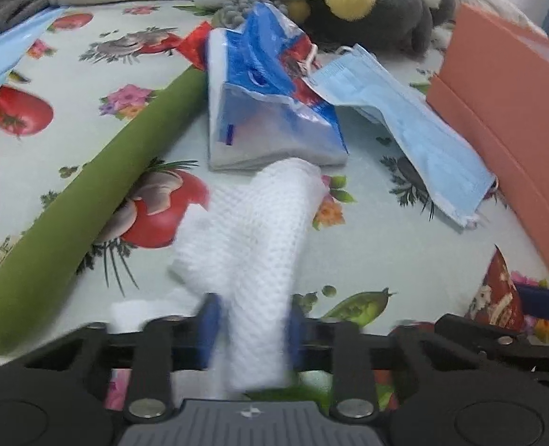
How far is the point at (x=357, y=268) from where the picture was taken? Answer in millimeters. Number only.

203

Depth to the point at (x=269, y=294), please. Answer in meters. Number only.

0.135

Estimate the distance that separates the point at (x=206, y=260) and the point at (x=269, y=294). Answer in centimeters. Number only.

4.2

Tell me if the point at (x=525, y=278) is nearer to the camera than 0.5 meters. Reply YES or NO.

YES

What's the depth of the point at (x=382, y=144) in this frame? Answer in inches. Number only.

11.2

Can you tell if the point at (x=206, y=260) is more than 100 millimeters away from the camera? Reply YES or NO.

YES

